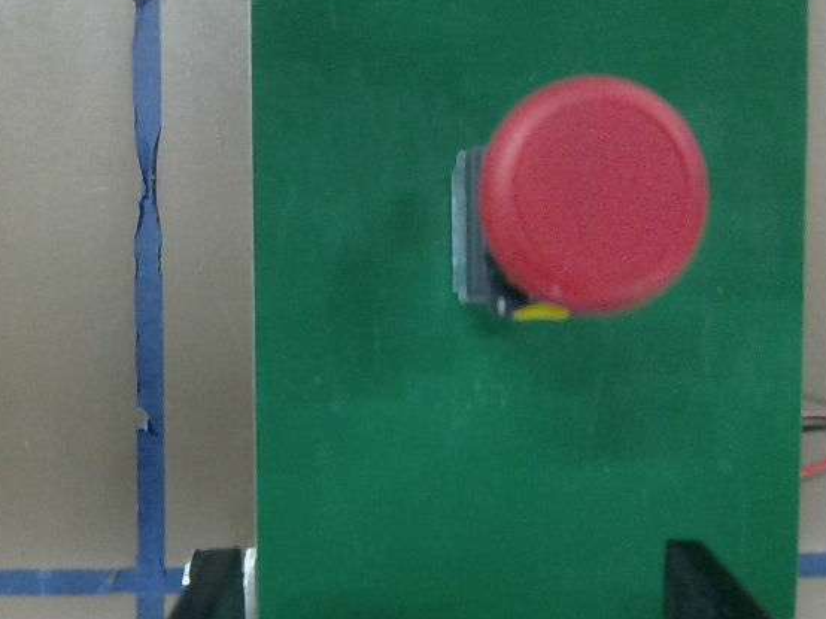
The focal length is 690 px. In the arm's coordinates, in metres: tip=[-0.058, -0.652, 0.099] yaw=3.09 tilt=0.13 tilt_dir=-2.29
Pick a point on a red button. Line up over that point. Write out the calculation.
Red button: pixel (595, 194)
Going straight down, the gripper lands at: (436, 527)
Error right in the picture ≈ 0.025 m
Error up in the picture ≈ 0.080 m
Picture right, in the arm's axes = (cos(yaw), sin(yaw)) = (cos(3.09), sin(3.09)) = (-0.999, 0.052)
Picture up, in the arm's axes = (-sin(yaw), cos(yaw)) = (-0.052, -0.999)
Move = error right · picture right + error up · picture up = 0.025 · (-0.999, 0.052) + 0.080 · (-0.052, -0.999) = (-0.029, -0.079) m
Target = tip + move = (-0.058, -0.652) + (-0.029, -0.079) = (-0.087, -0.731) m
Distance to move = √((-0.029)² + (-0.079)²) = 0.084 m
Lined up to begin with (within 0.02 m)? 0.084 ≥ 0.02, so no
